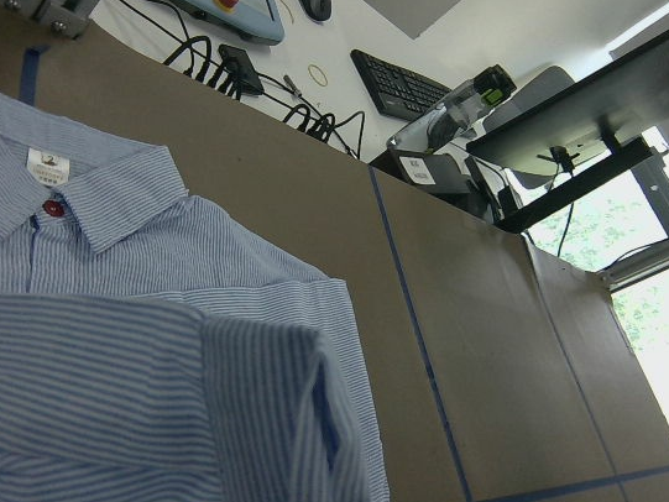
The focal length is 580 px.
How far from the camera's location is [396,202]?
719 mm

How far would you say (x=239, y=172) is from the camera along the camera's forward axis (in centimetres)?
51.9

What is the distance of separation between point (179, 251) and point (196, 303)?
0.04 meters

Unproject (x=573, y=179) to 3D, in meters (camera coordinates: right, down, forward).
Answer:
(0.435, -0.130, 1.055)

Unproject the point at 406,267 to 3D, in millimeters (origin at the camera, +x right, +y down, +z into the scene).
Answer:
(82, 19, 658)

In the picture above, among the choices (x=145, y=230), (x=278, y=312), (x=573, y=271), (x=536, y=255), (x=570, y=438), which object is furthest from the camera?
(x=573, y=271)

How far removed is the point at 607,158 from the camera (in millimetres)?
1033

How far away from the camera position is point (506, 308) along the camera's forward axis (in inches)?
32.00

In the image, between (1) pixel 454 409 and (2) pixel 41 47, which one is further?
(1) pixel 454 409

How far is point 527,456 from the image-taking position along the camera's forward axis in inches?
25.64

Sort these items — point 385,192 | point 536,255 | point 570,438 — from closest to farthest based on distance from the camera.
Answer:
point 385,192 → point 570,438 → point 536,255

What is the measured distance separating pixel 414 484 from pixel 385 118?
75.1cm

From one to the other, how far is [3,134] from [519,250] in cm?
80.6

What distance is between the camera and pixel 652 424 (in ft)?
3.44

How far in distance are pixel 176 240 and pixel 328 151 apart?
277mm

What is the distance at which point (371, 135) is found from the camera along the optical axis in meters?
1.01

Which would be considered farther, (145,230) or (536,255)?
(536,255)

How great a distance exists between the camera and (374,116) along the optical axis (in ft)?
3.46

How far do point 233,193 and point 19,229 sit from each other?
0.19 m

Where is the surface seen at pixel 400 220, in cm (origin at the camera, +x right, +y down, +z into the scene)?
(8.0, -3.7, 70.4)

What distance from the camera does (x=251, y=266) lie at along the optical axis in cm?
46.8

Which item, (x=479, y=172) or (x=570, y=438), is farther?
(x=479, y=172)

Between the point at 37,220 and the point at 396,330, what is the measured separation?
35.0 cm
